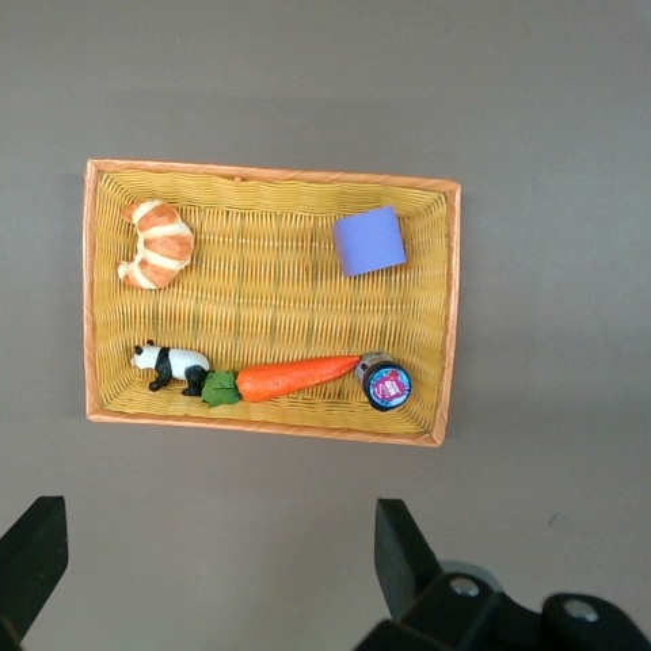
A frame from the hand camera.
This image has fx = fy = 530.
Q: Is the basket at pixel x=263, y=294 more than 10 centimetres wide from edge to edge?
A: yes
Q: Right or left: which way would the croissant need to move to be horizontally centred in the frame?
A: right
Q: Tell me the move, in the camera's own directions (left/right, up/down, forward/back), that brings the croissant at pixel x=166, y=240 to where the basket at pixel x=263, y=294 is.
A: right: 11 centimetres; down: 6 centimetres; forward: 5 centimetres
